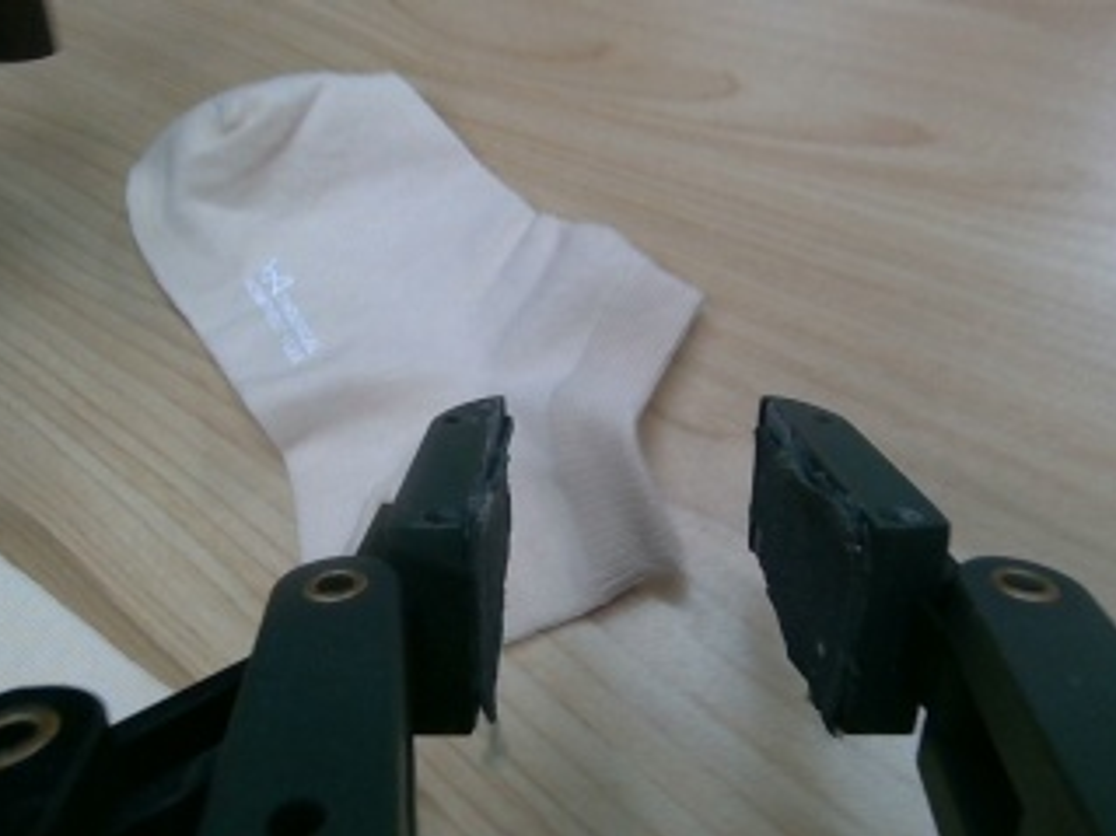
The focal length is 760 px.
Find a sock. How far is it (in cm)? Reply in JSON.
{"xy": [386, 295], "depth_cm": 18.1}
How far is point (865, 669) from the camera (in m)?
0.08
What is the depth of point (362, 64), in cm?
23.3
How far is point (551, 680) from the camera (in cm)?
12.9
